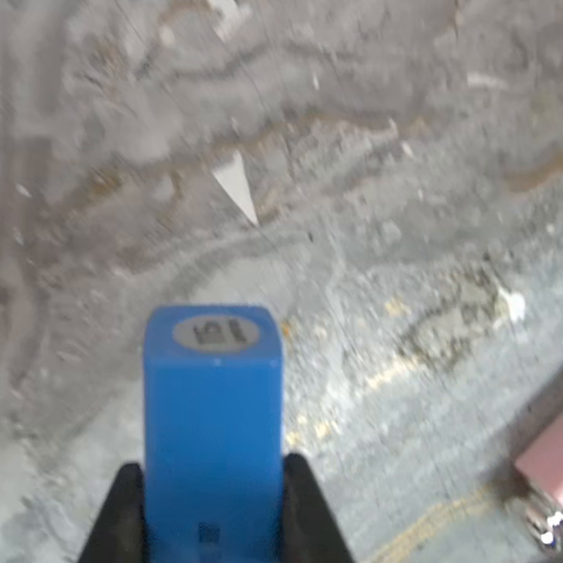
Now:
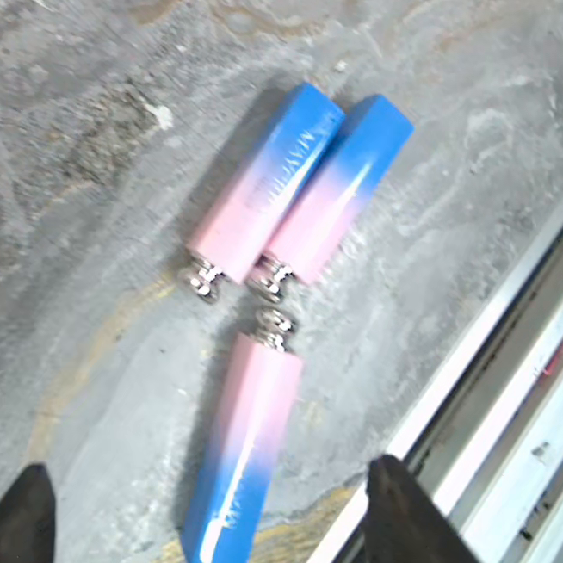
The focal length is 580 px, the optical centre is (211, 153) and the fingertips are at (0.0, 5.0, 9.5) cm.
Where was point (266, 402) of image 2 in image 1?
out of view
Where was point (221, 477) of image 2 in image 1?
out of view
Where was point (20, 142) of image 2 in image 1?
[358, 306]
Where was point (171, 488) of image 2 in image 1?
out of view
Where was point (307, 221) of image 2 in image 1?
out of view
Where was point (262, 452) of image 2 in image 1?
out of view
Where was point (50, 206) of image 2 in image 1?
[376, 384]
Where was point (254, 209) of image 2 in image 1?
out of view
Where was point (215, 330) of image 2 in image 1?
out of view
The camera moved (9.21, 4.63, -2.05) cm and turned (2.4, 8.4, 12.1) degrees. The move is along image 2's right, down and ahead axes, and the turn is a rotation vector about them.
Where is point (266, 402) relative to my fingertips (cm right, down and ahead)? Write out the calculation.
In image 1: out of view, so can't triangulate
Depth by eye ≈ 18.8 cm
Right of the camera ≈ 1.8 cm
Down from the camera ≈ 7.5 cm
From the fingertips = (right, down, depth) − fingertips = (1.8, 7.5, 18.8) − (0.0, 5.0, 9.5) = (1.8, 2.5, 9.3) cm
If I closed now, would that point be between the fingertips? no
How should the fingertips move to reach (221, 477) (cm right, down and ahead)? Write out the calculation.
In image 1: out of view, so can't triangulate
Depth by eye ≈ 18.4 cm
Right of the camera ≈ 0.3 cm
Down from the camera ≈ 9.6 cm
From the fingertips = (right, down, depth) − fingertips = (0.3, 9.6, 18.4) − (0.0, 5.0, 9.5) = (0.3, 4.6, 8.9) cm
If I closed now, would that point be between the fingertips? no
